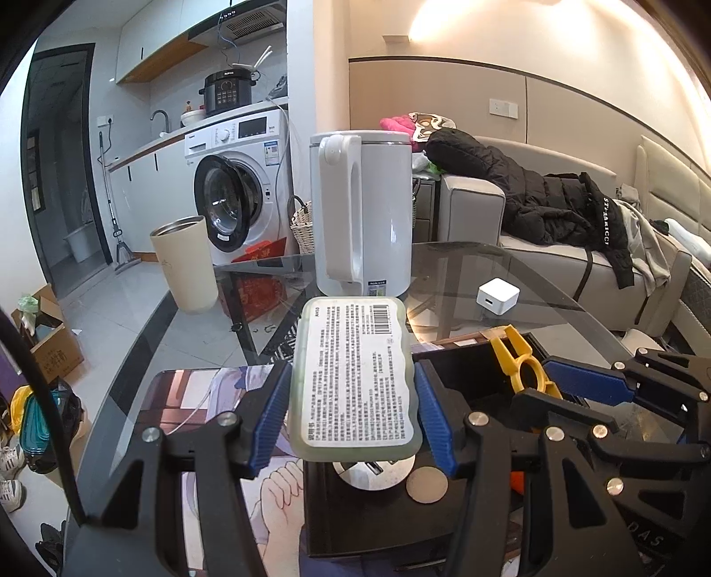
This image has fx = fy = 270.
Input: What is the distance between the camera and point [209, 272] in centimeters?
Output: approximately 35.0 centimetres
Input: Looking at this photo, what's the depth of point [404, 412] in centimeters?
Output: approximately 9.9 centimetres
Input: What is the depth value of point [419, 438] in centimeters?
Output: approximately 9.3 centimetres
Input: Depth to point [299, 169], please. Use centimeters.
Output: approximately 104.8 centimetres
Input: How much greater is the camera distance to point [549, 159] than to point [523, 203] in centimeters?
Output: approximately 19.7 centimetres
